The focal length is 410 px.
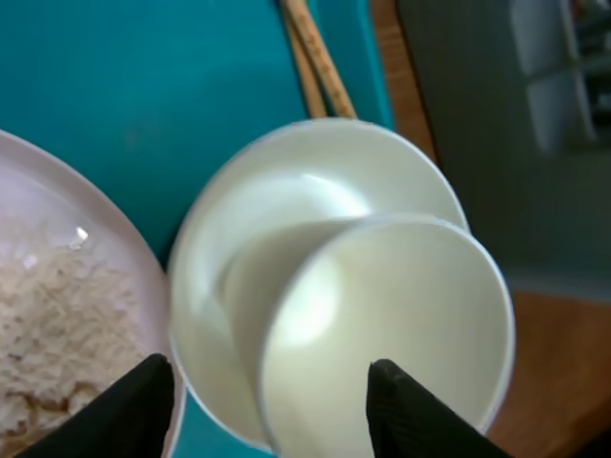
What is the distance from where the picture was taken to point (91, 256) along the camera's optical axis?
0.472ft

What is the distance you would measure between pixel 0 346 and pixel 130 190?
7.3cm

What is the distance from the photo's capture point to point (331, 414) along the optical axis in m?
0.156

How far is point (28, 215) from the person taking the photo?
0.135 metres

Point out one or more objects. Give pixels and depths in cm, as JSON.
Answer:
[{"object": "white cup", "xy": [386, 332], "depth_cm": 16.4}]

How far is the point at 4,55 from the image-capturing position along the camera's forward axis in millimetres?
139

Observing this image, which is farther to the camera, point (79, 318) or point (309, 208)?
point (309, 208)

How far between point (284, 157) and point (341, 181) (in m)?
0.034

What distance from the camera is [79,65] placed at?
14.8cm

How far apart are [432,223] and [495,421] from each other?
19.5 cm

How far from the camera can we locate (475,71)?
0.184m

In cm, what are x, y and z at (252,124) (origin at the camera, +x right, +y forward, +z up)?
(-2.3, 17.6, 4.5)

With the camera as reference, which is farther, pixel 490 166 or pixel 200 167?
pixel 490 166

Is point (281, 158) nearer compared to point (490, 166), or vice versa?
point (281, 158)

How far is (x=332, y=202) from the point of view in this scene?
179mm

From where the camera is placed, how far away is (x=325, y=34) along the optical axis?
0.187 m

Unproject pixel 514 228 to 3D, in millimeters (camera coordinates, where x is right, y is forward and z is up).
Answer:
(96, 198, 0)

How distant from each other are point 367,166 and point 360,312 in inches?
2.35
